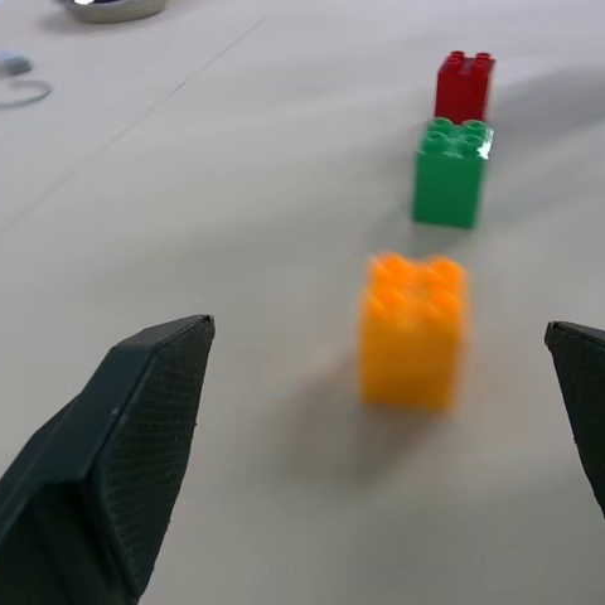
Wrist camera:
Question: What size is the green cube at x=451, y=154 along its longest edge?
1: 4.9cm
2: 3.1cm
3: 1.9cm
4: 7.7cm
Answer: 1

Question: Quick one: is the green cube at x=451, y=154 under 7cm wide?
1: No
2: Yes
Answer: 2

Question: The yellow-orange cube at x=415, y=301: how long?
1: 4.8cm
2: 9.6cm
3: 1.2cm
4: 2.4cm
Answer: 1

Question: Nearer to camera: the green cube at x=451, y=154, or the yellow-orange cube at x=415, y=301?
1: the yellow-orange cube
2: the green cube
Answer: 1

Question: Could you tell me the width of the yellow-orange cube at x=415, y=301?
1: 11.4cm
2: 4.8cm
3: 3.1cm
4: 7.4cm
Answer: 3

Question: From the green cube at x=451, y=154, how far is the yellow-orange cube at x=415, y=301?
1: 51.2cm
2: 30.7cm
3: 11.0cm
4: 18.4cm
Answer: 3

